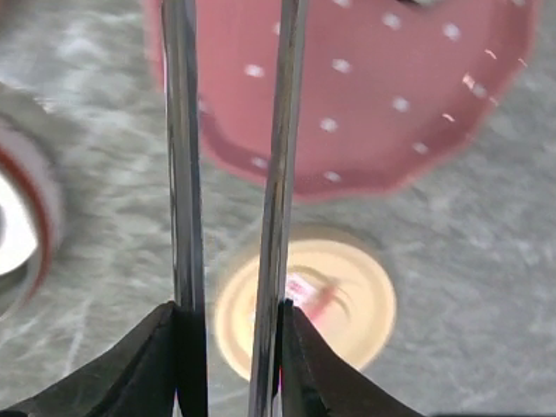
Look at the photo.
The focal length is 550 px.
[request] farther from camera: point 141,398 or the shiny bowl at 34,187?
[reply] shiny bowl at 34,187
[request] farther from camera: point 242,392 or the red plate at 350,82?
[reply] point 242,392
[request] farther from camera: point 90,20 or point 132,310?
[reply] point 132,310
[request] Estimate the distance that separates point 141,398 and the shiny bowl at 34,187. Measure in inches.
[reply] 8.1
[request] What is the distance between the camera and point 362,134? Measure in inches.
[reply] 12.4
